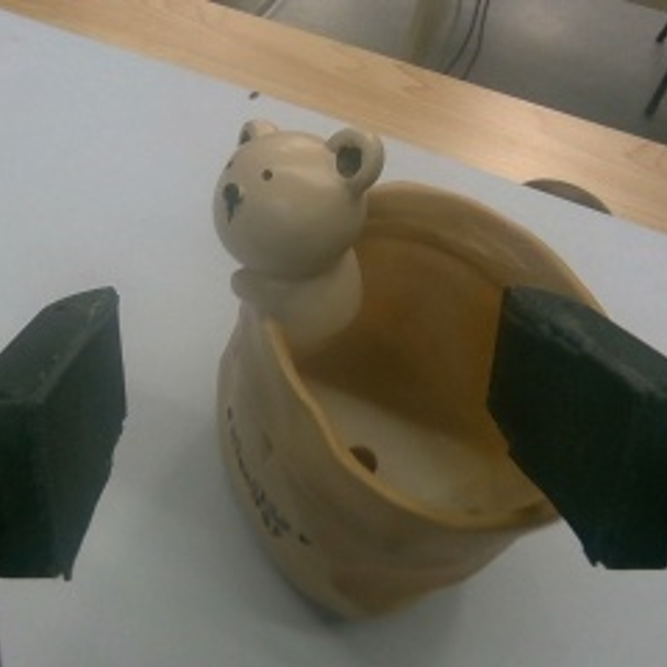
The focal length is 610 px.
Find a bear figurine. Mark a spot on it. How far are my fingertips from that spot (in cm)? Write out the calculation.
Where the fingertips would meet: at (313, 368), depth ≈ 11.2 cm
Bear figurine: at (298, 179), depth ≈ 9.2 cm
Ahead = object depth - fingertip depth = 9.2 - 11.2 = -2.0 cm
Right of the fingertips ≈ -0.4 cm
Down from the fingertips ≈ -3.0 cm
Total distance = √(ahead² + right² + down²) = √((-2.0)² + (-0.4)² + (-3.0)²) = 3.6 cm
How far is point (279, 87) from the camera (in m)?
0.32
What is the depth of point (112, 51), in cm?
29.4
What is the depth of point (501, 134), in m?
0.32
